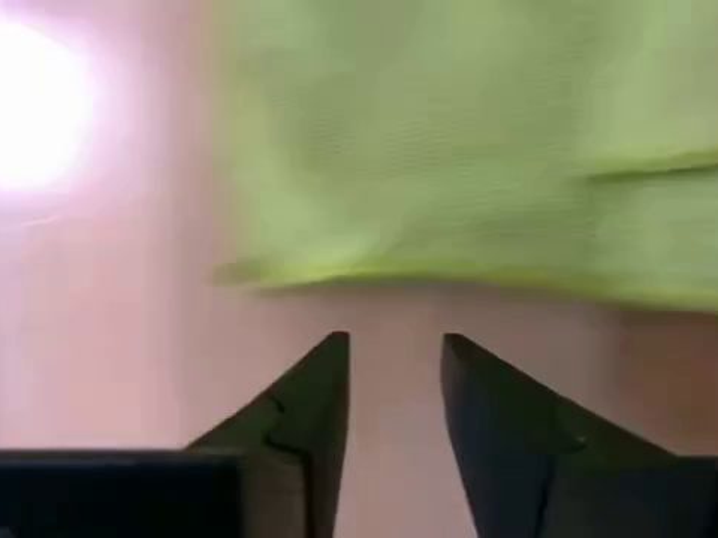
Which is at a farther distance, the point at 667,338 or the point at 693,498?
the point at 667,338

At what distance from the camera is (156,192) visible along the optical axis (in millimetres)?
150

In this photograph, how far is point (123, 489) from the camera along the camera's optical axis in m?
0.035

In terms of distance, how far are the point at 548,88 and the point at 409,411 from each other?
0.295 ft

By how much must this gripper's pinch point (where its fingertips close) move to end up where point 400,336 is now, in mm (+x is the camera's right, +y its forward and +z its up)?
(1, 22, 2)

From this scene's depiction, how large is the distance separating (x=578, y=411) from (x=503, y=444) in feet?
0.039

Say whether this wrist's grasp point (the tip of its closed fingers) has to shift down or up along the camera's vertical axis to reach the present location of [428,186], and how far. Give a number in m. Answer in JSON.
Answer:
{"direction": "up", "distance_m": 0.042}

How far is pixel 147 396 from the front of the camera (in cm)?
15.5

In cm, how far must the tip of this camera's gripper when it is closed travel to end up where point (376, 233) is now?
3.7

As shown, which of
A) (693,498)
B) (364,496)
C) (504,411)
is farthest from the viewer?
(364,496)

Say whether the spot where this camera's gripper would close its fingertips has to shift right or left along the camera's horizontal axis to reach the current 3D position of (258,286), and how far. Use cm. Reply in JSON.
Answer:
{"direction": "left", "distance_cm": 4.0}

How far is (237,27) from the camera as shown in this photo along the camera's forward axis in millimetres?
139

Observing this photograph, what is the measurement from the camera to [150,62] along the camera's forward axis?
14.8 centimetres

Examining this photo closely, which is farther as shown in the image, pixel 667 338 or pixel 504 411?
pixel 667 338

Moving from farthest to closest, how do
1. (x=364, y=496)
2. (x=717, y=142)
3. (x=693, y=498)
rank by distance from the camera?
1. (x=364, y=496)
2. (x=717, y=142)
3. (x=693, y=498)

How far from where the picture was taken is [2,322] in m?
0.170

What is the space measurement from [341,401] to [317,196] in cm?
6.9

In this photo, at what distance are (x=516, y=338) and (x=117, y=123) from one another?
5.34 inches

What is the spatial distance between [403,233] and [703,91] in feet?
0.249

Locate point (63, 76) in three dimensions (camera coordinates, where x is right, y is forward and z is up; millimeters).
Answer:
(-96, 157, 63)

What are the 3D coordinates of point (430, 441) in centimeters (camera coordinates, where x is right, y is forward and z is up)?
(1.9, 13.0, -4.7)

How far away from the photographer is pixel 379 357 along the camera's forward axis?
133 millimetres

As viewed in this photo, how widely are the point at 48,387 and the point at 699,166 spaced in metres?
0.204

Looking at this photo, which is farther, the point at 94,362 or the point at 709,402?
the point at 94,362

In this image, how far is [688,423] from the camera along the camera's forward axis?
0.113 metres

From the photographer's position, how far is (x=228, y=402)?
147 millimetres

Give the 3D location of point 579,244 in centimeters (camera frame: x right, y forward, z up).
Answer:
(5.4, 11.8, 0.6)
